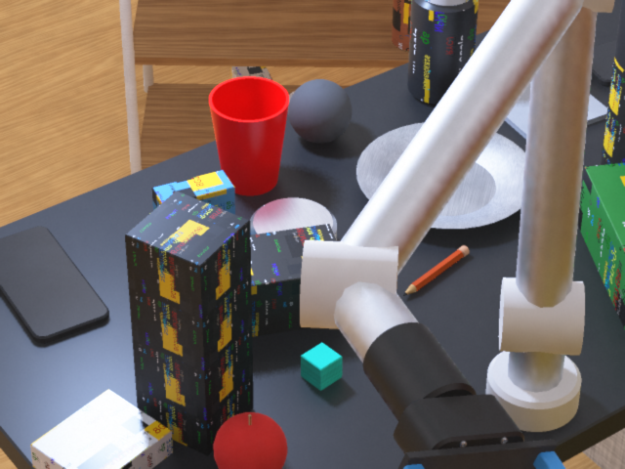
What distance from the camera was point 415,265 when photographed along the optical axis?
69.57 inches

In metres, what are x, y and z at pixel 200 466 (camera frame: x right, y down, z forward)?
(-0.095, 0.197, 1.555)

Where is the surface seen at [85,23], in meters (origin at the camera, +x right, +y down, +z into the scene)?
(-0.457, -0.424, 3.689)

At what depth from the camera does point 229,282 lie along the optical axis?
148.7 cm

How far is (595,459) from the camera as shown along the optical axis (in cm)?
273.4

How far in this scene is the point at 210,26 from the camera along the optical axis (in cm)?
320.8

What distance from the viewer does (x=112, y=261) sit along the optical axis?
1769mm

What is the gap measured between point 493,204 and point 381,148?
5.46 inches

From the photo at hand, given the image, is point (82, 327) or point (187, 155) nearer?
point (82, 327)

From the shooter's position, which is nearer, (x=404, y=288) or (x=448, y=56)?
(x=404, y=288)

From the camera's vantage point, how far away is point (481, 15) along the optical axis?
3.245 meters

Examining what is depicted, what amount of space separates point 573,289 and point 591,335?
0.164 m

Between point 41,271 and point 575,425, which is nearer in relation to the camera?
point 575,425

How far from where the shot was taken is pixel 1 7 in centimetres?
373.6

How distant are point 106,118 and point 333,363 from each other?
188.2 cm

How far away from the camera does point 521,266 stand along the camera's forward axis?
1.525 meters

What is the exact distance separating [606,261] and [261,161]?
0.355 metres
